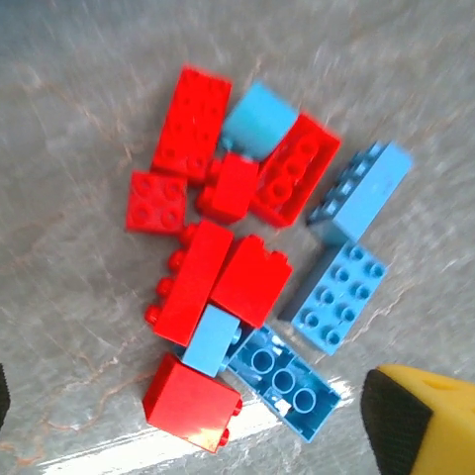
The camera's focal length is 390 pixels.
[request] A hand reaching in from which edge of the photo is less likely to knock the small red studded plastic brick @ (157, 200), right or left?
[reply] right
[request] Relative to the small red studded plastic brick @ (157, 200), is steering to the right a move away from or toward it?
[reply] away from
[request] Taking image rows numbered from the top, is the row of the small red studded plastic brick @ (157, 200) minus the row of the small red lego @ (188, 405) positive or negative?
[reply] negative
